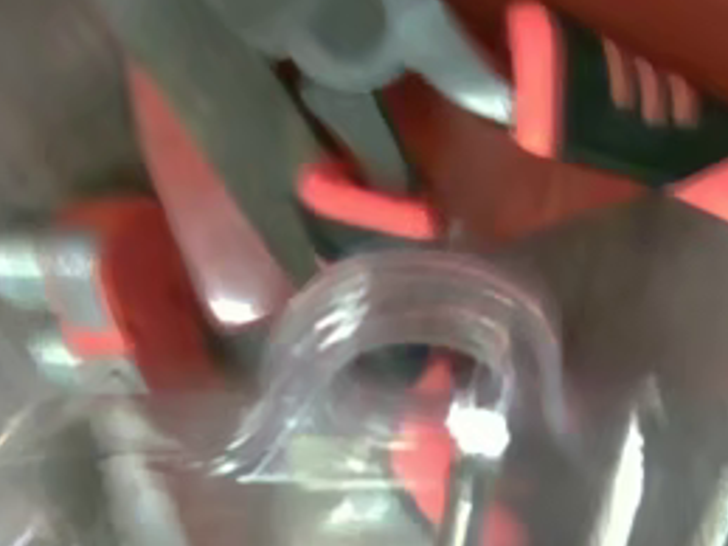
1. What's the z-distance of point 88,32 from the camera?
Point 88,32 sits about 0.142 m away.
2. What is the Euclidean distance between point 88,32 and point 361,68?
Roughly 0.053 m.
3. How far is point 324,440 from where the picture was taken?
I'd estimate 0.134 m.
